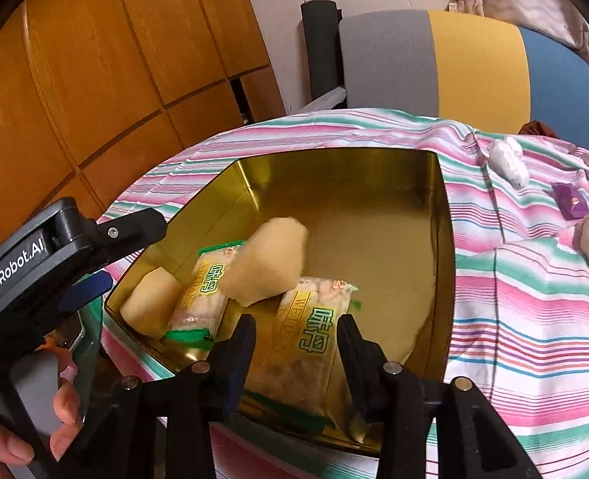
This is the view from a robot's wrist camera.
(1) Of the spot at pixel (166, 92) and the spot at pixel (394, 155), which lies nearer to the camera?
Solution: spot at pixel (394, 155)
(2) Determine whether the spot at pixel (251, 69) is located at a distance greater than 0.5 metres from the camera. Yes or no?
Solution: Yes.
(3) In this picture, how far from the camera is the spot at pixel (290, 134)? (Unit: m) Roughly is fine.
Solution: 0.49
